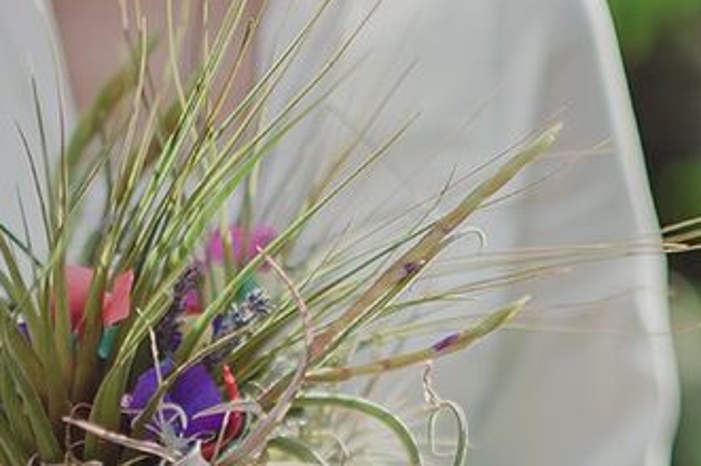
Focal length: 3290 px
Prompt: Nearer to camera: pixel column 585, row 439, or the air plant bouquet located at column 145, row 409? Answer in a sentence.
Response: Pretty sure it's the air plant bouquet located at column 145, row 409.

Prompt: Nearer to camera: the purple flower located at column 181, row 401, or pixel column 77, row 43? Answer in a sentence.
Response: Pretty sure it's the purple flower located at column 181, row 401.

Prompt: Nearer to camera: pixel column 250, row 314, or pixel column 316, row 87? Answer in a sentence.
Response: Pretty sure it's pixel column 250, row 314.

